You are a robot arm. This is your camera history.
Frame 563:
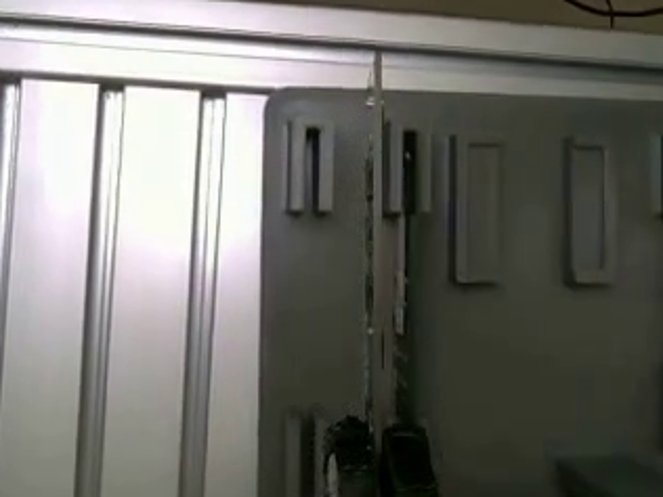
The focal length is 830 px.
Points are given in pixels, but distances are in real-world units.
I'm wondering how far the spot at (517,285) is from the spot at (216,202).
12.2cm
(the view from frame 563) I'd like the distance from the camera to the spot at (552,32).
33.7cm
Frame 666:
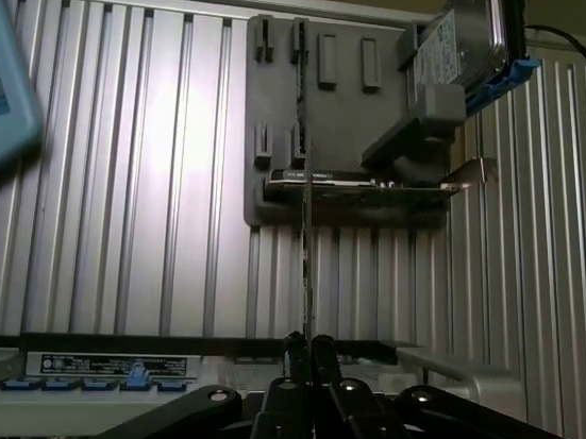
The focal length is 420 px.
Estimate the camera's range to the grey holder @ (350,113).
42.8cm
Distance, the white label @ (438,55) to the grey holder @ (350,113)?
9.5cm
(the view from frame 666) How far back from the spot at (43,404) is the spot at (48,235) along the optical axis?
16.6cm
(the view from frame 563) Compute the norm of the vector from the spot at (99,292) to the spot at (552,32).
21.0cm
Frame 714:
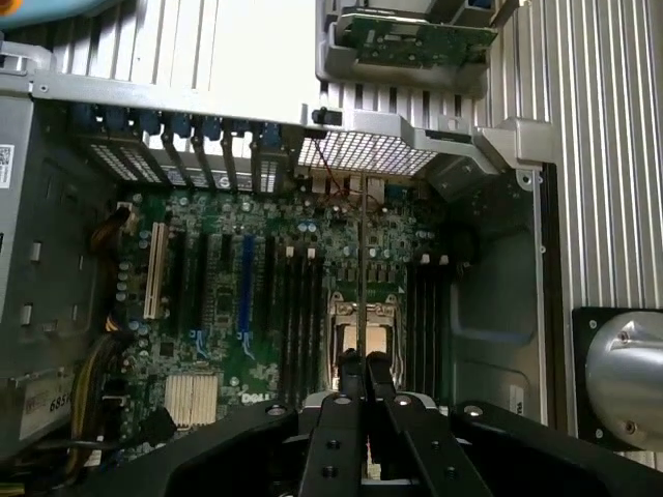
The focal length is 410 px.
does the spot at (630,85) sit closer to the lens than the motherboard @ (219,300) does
no
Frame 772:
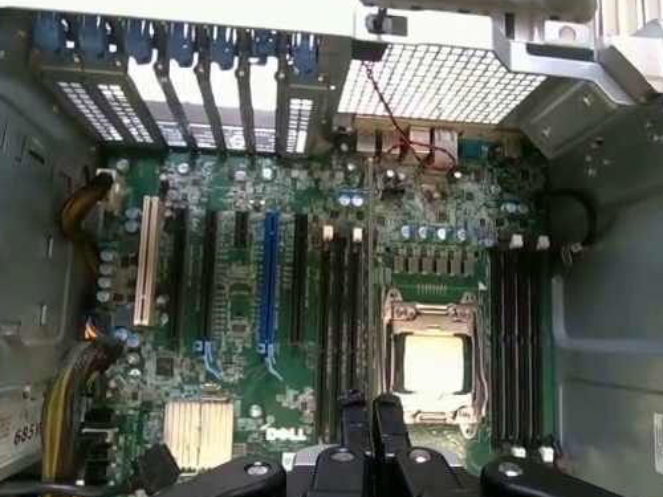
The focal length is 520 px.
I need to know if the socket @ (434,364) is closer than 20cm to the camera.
no
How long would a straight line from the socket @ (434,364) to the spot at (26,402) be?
25.1cm
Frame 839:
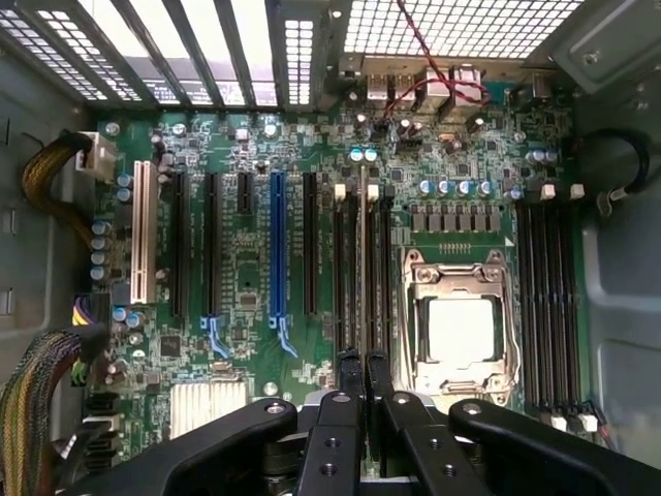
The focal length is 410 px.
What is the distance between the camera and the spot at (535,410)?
25.7cm
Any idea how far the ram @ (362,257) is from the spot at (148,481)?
19.5cm
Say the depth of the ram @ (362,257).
25.7cm
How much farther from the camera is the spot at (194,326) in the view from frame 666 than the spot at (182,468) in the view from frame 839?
29.8cm
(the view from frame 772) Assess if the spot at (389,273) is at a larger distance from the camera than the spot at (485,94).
yes
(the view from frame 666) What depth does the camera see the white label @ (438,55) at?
37.4cm
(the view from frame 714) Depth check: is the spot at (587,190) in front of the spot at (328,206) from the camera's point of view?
no
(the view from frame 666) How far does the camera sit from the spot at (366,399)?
10.4cm
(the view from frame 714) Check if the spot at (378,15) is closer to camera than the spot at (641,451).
yes
